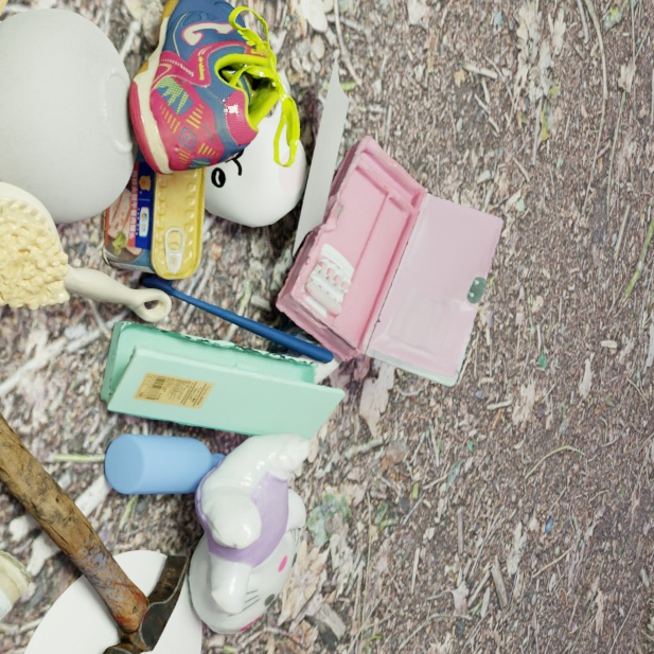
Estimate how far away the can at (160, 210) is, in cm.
73.2
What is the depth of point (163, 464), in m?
0.79
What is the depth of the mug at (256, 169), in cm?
80.3
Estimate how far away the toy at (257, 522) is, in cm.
83.8
